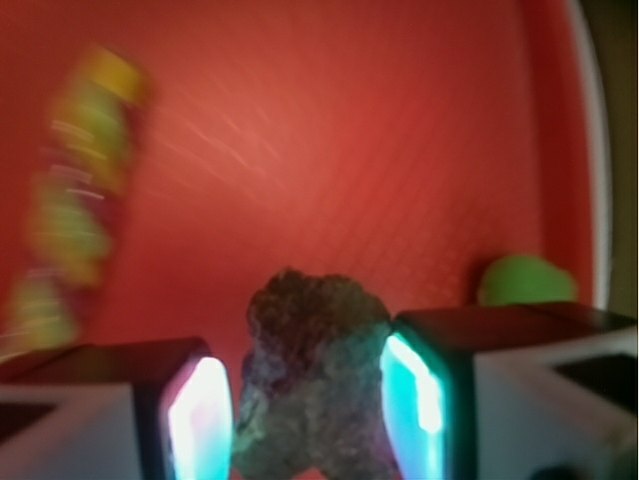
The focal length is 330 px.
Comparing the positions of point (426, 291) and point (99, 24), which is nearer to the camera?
point (99, 24)

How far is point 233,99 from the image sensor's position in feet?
0.352

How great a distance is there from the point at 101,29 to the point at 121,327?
97 millimetres

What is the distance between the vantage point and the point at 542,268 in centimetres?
12.3

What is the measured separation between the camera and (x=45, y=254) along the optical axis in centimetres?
9.7

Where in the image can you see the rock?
[315, 375]

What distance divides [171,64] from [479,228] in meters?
0.134

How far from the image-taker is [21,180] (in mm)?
96

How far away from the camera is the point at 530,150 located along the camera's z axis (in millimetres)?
139

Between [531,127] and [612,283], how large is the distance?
11.0cm

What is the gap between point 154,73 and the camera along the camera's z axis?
101 mm

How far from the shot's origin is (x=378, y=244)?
0.423ft

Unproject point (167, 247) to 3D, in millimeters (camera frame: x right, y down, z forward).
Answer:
(-46, 1, 111)

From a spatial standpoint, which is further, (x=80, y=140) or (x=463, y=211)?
(x=463, y=211)

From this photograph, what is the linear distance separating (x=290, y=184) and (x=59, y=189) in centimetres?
7.3

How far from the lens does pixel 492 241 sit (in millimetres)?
143

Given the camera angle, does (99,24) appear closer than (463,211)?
Yes

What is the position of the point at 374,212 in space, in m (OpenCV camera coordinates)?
(0.027, -0.012, 0.126)
